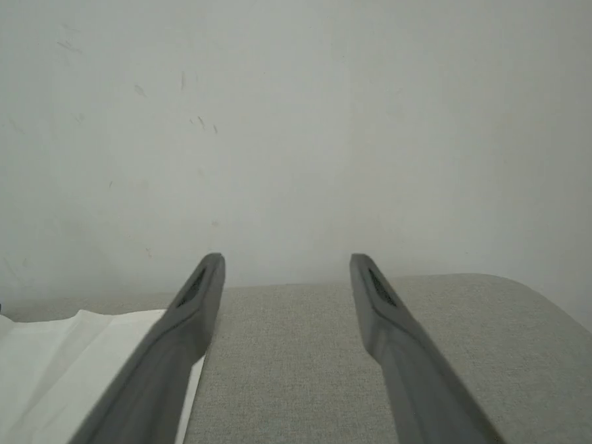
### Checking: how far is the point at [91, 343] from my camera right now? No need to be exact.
approx. 33 cm

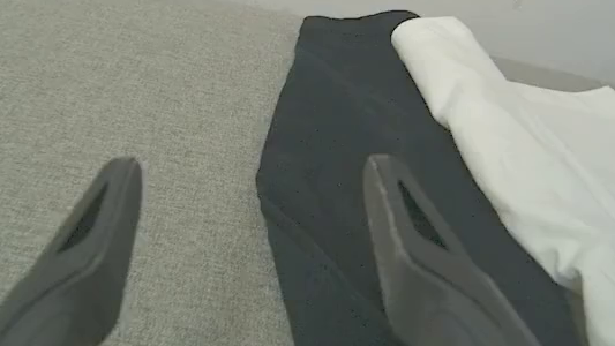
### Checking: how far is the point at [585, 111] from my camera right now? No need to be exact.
approx. 34 cm

